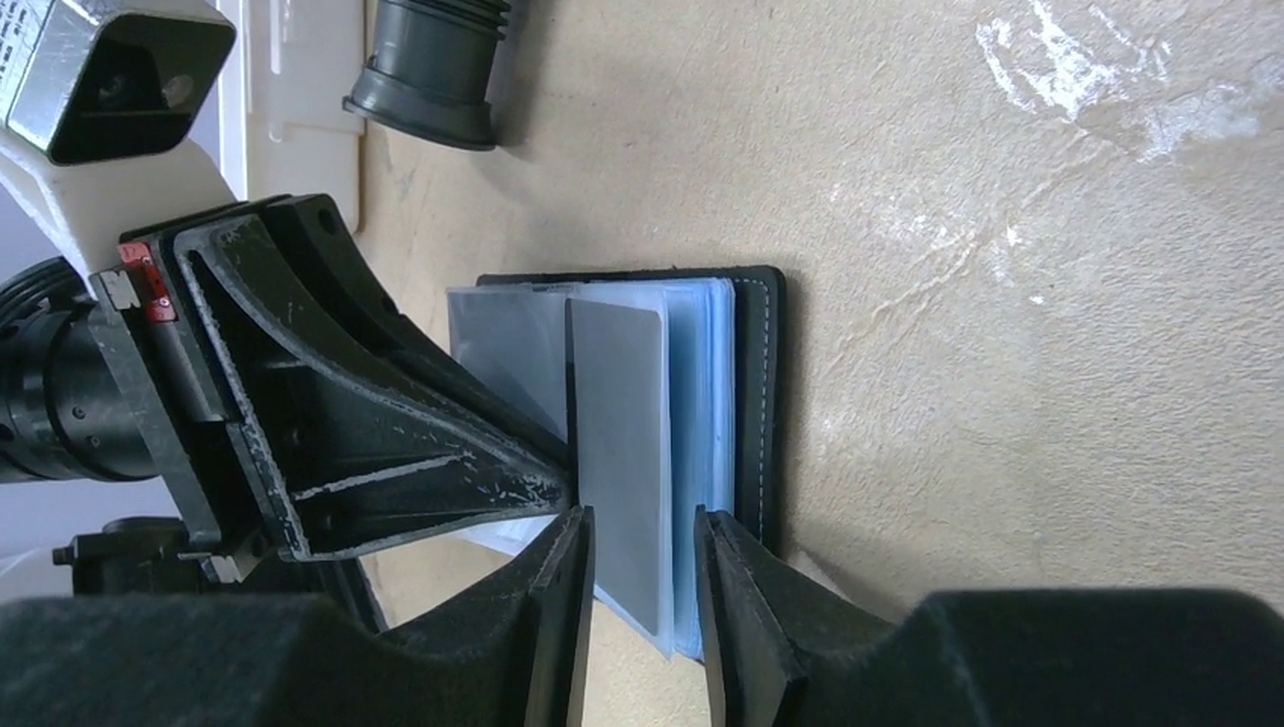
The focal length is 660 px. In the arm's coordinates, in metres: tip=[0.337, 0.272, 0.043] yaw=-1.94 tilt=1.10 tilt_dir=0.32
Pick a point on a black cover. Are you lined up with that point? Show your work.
Black cover: at (760, 280)
Where the gripper would land if lowered vertically: (701, 478)
Offset right in the image ≈ 0.013 m
Offset up in the image ≈ 0.047 m
Image right, in the arm's axes = (cos(yaw), sin(yaw)) = (cos(-1.94), sin(-1.94)) = (-0.361, -0.933)
Image up, in the arm's axes = (-sin(yaw), cos(yaw)) = (0.933, -0.361)
Move = offset right × image right + offset up × image up = 0.013 × (-0.361, -0.933) + 0.047 × (0.933, -0.361) = (0.039, -0.029) m
Goal = tip + move = (0.337, 0.272) + (0.039, -0.029) = (0.376, 0.243) m
Distance to move = √(0.039² + (-0.029)²) = 0.049 m
Lined up (within 0.02 m)? 0.049 ≥ 0.02, so no
